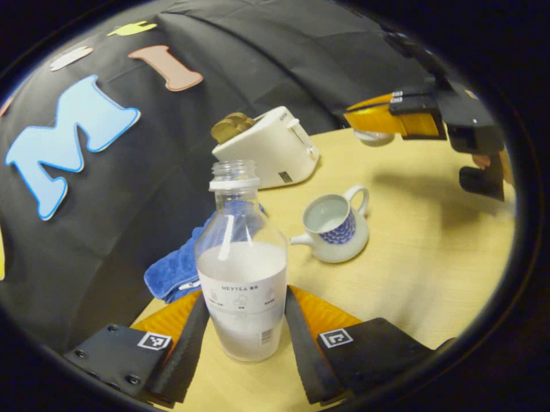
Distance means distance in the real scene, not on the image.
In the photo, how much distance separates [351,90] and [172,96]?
0.605 metres

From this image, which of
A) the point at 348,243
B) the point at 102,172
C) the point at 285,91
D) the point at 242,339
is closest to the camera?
the point at 242,339

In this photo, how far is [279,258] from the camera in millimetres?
101

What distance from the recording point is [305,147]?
36.3 cm

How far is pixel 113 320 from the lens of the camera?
0.861 ft

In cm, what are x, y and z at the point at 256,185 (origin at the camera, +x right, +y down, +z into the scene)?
(-1.0, -1.3, 10.1)

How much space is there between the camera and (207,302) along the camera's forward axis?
0.322 ft

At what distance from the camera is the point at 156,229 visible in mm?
368

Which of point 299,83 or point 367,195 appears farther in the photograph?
point 299,83

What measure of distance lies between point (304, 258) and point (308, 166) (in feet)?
0.695

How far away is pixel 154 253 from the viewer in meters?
0.367

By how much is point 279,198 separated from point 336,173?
0.141 meters

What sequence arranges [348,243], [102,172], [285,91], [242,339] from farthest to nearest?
[285,91]
[102,172]
[348,243]
[242,339]

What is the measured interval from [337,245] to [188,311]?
161 mm

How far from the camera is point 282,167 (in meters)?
0.357

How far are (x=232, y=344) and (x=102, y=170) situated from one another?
447mm

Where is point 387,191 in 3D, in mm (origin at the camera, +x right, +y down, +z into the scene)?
(185, -27, 260)

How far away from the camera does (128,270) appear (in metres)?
0.317

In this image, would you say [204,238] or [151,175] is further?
[151,175]

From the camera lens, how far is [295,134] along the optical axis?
13.22 inches

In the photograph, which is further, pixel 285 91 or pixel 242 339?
pixel 285 91

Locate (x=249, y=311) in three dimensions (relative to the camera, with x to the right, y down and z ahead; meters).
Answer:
(-0.012, 0.070, 0.090)

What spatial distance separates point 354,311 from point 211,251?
177 mm
